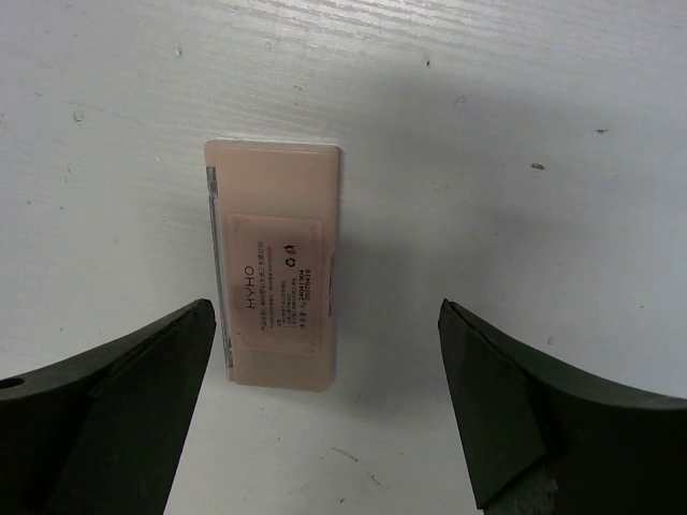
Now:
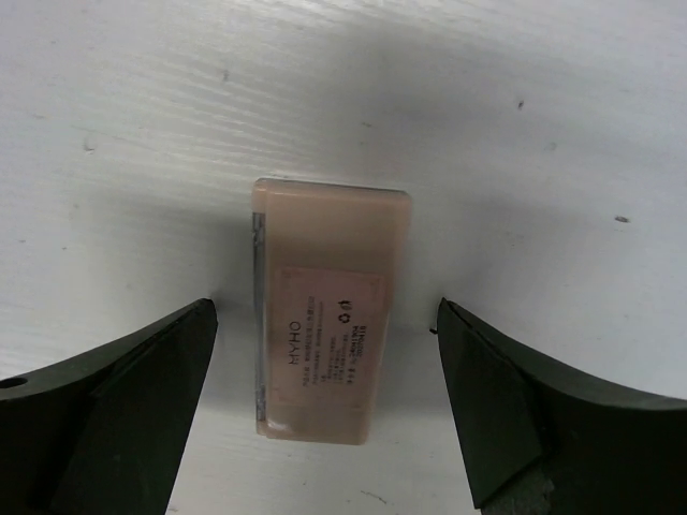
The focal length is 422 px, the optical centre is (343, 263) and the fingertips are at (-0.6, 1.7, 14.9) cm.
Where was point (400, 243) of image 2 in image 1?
[332, 191]
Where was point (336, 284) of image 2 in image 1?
[280, 229]
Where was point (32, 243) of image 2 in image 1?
[36, 206]
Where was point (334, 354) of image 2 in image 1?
[285, 298]
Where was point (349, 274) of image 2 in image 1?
[290, 220]
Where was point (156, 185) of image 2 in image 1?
[131, 149]
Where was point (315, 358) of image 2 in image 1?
[269, 302]
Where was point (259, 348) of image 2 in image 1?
[220, 293]
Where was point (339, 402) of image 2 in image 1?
[296, 347]
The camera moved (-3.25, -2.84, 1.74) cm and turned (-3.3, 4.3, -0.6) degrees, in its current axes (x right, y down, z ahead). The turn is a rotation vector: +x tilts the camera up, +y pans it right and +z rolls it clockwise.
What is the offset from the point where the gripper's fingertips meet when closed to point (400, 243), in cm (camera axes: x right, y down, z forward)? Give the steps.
In image 1: (332, 191)
Lens distortion: small
Corrected for the turn = (332, 191) rotated by (3.3, -4.3, 0.6) degrees = (301, 165)
Disparity in x = 301 - 400 = -99 px
Pixels from centre = 301 - 343 = -42 px
Depth = (focal length * move right - pixels from centre * move ahead) / disparity = (422 * (-3.25) - (-42) * 1.74) / (-99) = (-1371.5 - (-73.08)) / (-99) = -1298.42 / (-99) = 13.1 cm
Right of the camera = (x - centre x) * depth / focal length = (400 - 343) * 13.1 / 422 = 1.8 cm
Down from the camera = (y - centre y) * depth / focal length = (243 - 263) * 13.1 / 422 = -0.6 cm
Offset = (right, down, depth) - fingertips = (1.8, -0.6, 13.1) - (-0.6, 1.7, 14.9) = (2.4, -2.3, -1.8) cm
If I closed now, would that point be between the fingertips? no
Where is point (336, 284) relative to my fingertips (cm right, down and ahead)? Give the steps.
In image 1: (280, 229)
Lens distortion: small
Corrected for the turn = (280, 229) rotated by (3.3, -4.3, 0.6) degrees = (247, 203)
Disparity in x = 247 - 336 = -89 px
Pixels from centre = 247 - 343 = -96 px
Depth = (focal length * move right - pixels from centre * move ahead) / disparity = (422 * (-3.25) - (-96) * 1.74) / (-89) = (-1371.5 - (-167.04)) / (-89) = -1204.46 / (-89) = 13.5 cm
Right of the camera = (x - centre x) * depth / focal length = (336 - 343) * 13.5 / 422 = -0.2 cm
Down from the camera = (y - centre y) * depth / focal length = (284 - 263) * 13.5 / 422 = 0.7 cm
Offset = (right, down, depth) - fingertips = (-0.2, 0.7, 13.5) - (-0.6, 1.7, 14.9) = (0.4, -1.0, -1.4) cm
If I closed now, would that point be between the fingertips? maybe
